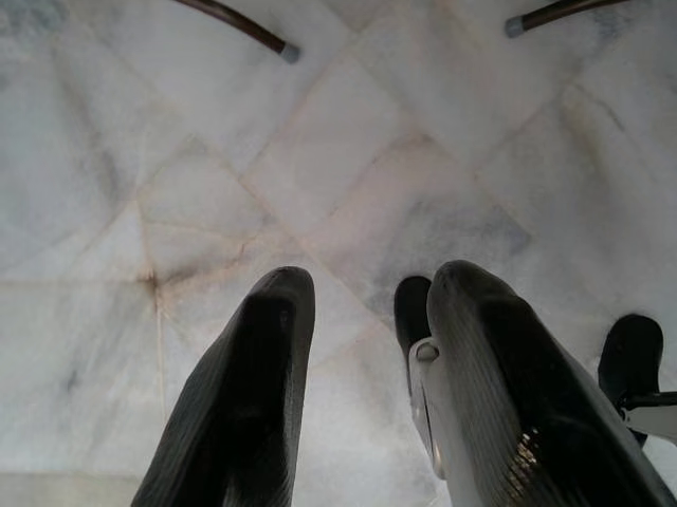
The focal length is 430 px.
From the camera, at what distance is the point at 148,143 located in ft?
2.356

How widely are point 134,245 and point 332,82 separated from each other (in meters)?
0.416

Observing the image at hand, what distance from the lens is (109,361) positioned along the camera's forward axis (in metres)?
0.718

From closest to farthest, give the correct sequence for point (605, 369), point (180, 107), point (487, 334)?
point (487, 334), point (605, 369), point (180, 107)

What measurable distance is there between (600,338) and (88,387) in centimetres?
81.6

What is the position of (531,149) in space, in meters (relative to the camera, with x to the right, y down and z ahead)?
(0.289, -0.156, 0.649)

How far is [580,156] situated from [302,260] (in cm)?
44.7

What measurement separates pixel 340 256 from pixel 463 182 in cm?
21.8

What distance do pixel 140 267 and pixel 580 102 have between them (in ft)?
2.413

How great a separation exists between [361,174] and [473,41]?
0.876 ft

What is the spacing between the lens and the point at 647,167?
2.079 ft

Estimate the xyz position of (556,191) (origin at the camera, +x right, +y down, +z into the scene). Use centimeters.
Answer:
(32.5, -9.1, 64.3)

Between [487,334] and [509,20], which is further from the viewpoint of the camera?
[509,20]

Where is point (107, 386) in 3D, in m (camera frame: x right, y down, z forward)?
(-0.384, 0.221, 0.718)

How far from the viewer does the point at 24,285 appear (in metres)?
0.740

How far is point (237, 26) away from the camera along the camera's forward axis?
622 millimetres

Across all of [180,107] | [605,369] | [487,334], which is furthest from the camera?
[180,107]

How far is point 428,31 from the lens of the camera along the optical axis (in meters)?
0.669

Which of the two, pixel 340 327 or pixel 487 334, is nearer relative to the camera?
pixel 487 334

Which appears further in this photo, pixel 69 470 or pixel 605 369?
pixel 69 470

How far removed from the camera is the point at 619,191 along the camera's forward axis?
636 millimetres

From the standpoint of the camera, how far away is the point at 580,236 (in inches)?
25.13

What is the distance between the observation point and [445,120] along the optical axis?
66.1cm
